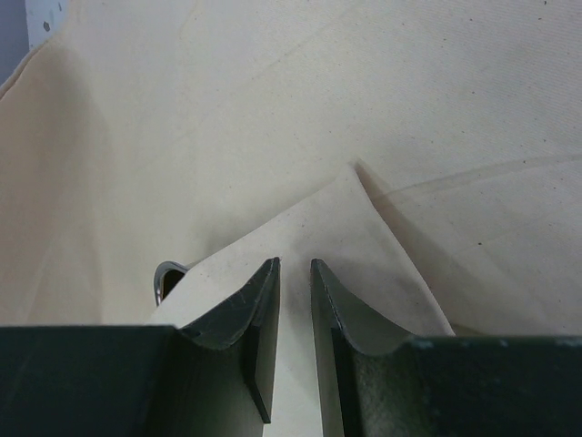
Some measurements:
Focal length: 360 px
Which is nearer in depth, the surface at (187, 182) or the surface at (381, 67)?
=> the surface at (381, 67)
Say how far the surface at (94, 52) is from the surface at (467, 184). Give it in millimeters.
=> 292 millimetres
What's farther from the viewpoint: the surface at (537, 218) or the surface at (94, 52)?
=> the surface at (94, 52)
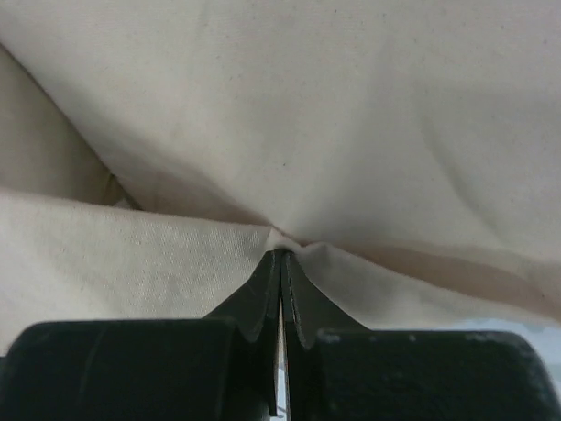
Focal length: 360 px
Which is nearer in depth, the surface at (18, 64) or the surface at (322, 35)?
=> the surface at (322, 35)
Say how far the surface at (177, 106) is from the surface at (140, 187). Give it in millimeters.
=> 46 millimetres
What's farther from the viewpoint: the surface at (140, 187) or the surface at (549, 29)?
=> the surface at (140, 187)
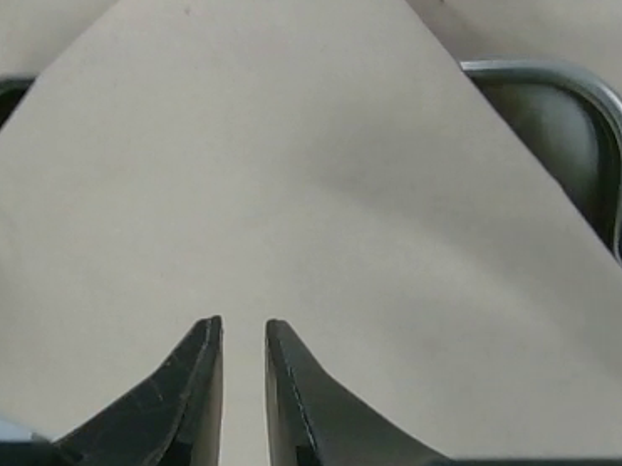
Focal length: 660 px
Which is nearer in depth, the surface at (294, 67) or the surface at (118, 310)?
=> the surface at (294, 67)
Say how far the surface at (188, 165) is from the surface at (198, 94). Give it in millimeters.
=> 24 millimetres
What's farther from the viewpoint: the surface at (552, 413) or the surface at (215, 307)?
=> the surface at (215, 307)
